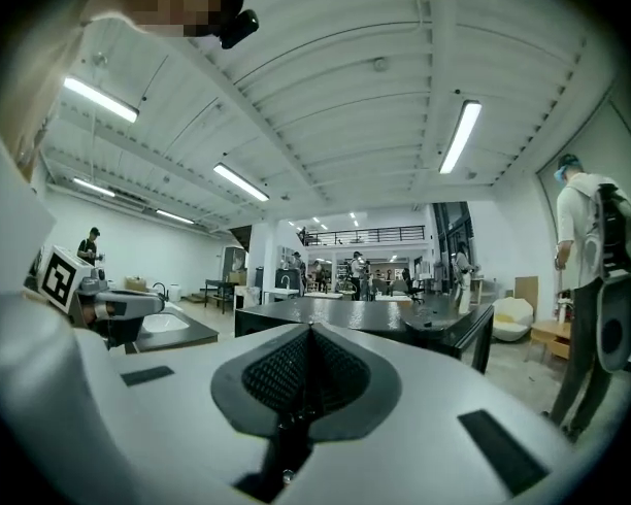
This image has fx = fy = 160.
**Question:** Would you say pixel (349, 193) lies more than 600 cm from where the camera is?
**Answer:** No.

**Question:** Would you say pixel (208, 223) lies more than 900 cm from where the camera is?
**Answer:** No.

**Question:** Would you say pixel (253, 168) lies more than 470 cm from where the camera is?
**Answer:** No.

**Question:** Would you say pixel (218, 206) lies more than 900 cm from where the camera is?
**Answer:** No.

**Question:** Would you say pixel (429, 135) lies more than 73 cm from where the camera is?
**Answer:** Yes.

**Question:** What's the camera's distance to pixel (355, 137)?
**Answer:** Roughly 172.3 cm.

